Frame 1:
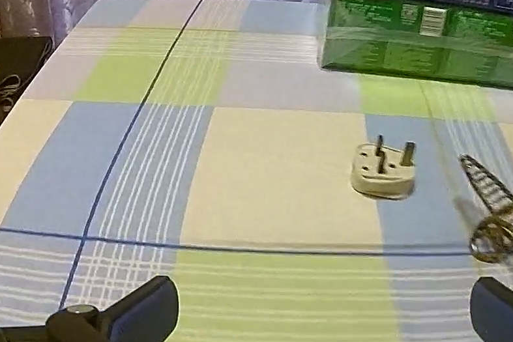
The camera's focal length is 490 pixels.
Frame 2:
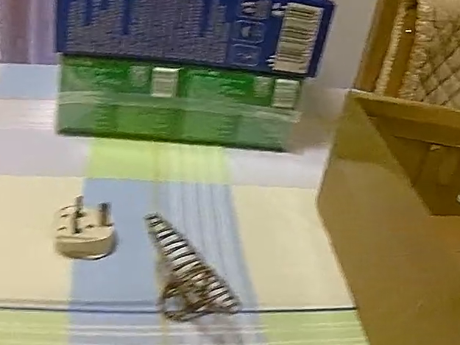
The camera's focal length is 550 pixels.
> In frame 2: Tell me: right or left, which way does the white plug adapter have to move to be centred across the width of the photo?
Right
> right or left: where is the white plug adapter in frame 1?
Right
